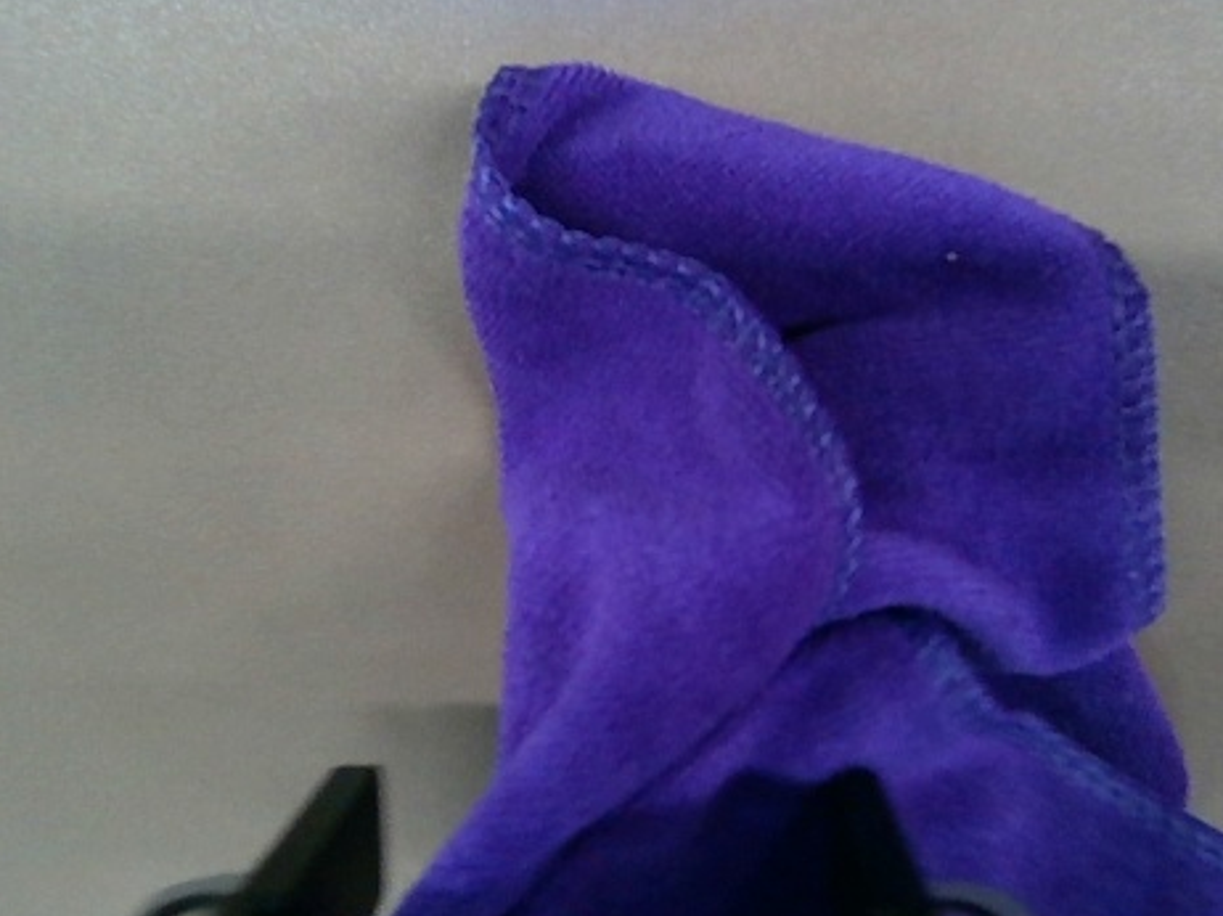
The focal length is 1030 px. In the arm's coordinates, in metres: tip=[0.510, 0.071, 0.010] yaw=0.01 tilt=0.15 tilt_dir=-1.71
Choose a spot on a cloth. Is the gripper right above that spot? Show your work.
Cloth: at (824, 385)
Where the gripper would land: (614, 813)
Error right in the image: about 0.031 m
Error up in the image: about 0.072 m
Image right, in the arm's axes = (cos(yaw), sin(yaw)) = (cos(0.01), sin(0.01)) = (1.000, 0.010)
Image up, in the arm's axes = (-sin(yaw), cos(yaw)) = (-0.010, 1.000)
Move = error right * image right + error up * image up = 0.031 * (1.000, 0.010) + 0.072 * (-0.010, 1.000) = (0.030, 0.072) m
Goal = tip + move = (0.510, 0.071) + (0.030, 0.072) = (0.540, 0.143) m
Distance to move = sqrt(0.030^2 + 0.072^2) = 0.078 m
Lined up (within 0.02 m)? 0.078 >= 0.02, so no
